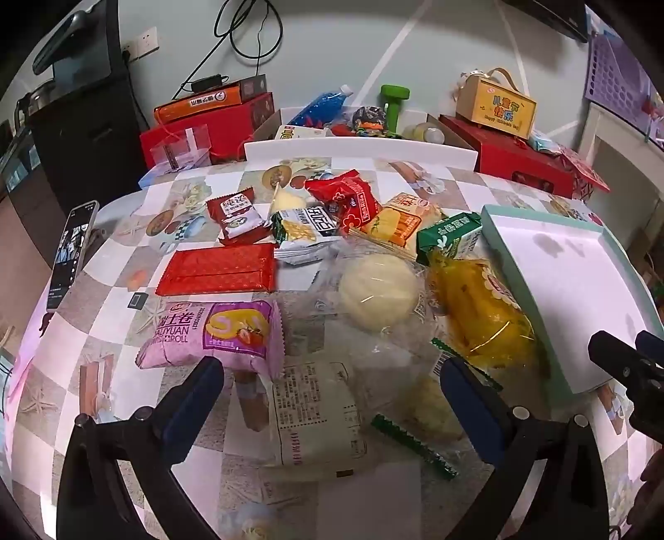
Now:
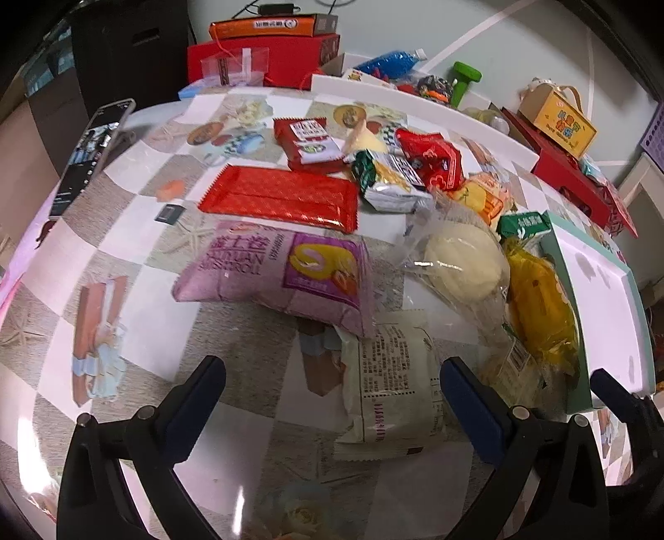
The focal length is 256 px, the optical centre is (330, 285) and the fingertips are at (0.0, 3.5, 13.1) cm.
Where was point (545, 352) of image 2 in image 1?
[484, 356]
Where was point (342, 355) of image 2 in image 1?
[267, 396]
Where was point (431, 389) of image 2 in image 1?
[345, 416]
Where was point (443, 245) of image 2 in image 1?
[349, 281]
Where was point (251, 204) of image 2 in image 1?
[193, 284]
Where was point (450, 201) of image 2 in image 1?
[358, 236]
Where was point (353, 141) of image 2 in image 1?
[273, 203]
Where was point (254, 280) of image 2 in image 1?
[184, 346]
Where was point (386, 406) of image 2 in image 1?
[301, 434]
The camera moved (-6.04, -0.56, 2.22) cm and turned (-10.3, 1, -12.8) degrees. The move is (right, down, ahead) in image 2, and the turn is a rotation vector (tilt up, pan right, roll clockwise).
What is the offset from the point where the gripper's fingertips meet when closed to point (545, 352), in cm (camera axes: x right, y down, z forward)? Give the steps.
Match in image 1: (484, 356)
Lens distortion: too large to triangulate
Estimated depth ≈ 12.7 cm
Right of the camera ≈ 15.0 cm
Down from the camera ≈ 4.7 cm
Offset = (right, down, depth) - fingertips = (15.0, 4.7, 12.7) - (0.0, 3.5, 13.1) = (15.0, 1.2, -0.4) cm
Between the fingers? no
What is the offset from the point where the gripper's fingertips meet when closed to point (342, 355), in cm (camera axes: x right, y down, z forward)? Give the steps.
Match in image 1: (267, 396)
Lens distortion: too large to triangulate
Estimated depth ≈ 13.6 cm
Right of the camera = (x - centre x) · depth / focal length = (342 - 330) · 13.6 / 256 = 0.6 cm
Down from the camera = (y - centre y) · depth / focal length = (355 - 285) · 13.6 / 256 = 3.7 cm
Offset = (right, down, depth) - fingertips = (0.6, 3.7, 13.6) - (0.0, 3.5, 13.1) = (0.6, 0.2, 0.5) cm
Between the fingers? yes
